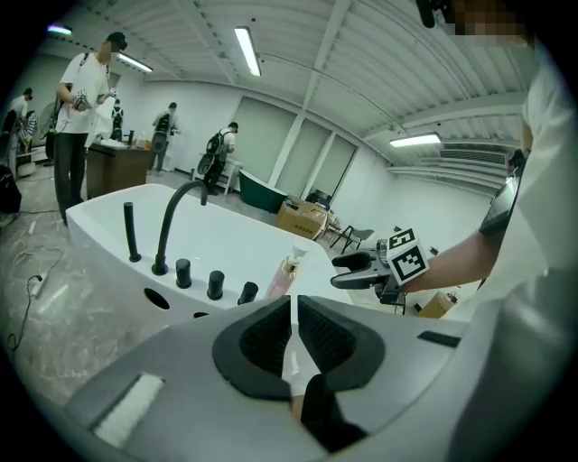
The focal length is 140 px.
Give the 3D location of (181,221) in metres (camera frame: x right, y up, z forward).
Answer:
(-0.563, 0.035, 0.589)

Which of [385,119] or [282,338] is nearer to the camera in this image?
[282,338]

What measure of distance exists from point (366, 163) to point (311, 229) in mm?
2881

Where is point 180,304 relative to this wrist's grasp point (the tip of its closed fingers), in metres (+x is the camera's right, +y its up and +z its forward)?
(-0.363, -0.192, 0.223)

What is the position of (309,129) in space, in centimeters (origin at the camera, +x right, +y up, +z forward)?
(50.6, 274.2, 327.5)

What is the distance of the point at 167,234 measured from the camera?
12.31 inches

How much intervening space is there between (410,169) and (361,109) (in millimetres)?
1925

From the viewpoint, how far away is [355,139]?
10.935 feet

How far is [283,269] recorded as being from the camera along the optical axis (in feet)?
1.057

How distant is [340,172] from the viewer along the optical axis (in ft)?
12.354

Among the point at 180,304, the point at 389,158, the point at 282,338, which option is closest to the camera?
the point at 282,338

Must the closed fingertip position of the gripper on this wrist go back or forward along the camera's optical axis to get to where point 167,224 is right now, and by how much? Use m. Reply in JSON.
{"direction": "forward", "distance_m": 0.192}

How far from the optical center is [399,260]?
0.190 metres

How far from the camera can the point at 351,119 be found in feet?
8.936

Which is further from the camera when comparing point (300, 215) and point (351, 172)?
point (351, 172)

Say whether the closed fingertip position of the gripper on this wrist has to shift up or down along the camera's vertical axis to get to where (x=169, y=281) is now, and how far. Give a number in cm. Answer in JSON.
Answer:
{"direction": "down", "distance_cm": 10.8}

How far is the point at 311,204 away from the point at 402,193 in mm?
2899

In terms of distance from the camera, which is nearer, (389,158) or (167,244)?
(167,244)

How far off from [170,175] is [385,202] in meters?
6.313

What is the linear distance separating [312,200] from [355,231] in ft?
5.926

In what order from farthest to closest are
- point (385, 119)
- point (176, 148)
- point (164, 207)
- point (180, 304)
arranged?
point (176, 148)
point (385, 119)
point (164, 207)
point (180, 304)

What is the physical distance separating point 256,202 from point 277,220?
93.4 centimetres

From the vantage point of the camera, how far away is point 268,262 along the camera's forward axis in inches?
24.74

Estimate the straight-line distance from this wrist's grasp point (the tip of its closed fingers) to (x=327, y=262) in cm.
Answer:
83.3

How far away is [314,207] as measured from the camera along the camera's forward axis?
2535mm

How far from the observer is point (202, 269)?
42.4 cm

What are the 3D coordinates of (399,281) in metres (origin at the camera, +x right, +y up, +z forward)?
(0.192, -0.093, 0.195)
